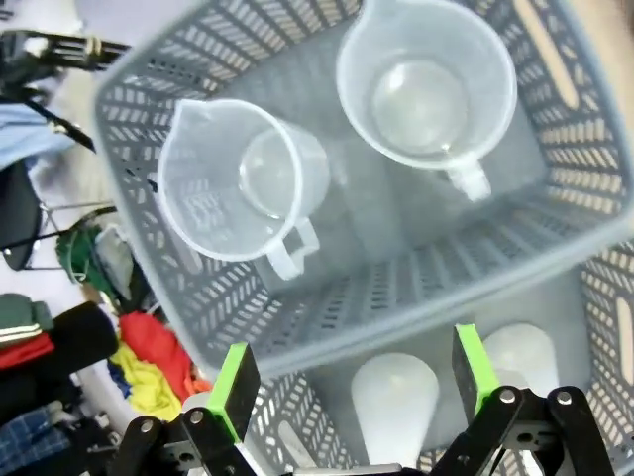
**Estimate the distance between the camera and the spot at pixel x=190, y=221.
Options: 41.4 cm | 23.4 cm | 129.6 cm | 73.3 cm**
23.4 cm

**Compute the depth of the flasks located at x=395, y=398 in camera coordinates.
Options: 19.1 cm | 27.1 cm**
27.1 cm

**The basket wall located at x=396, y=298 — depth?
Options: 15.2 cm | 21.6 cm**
21.6 cm

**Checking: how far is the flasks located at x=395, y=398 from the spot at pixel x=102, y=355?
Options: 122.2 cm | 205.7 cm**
122.2 cm

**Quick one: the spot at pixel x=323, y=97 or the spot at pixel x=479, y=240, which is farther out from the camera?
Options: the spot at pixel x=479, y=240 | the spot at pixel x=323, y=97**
the spot at pixel x=323, y=97

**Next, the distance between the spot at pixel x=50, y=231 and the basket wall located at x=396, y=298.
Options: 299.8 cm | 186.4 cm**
186.4 cm

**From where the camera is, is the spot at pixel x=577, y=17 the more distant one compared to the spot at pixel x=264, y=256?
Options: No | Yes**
No

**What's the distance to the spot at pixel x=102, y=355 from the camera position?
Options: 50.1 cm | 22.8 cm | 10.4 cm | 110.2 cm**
110.2 cm

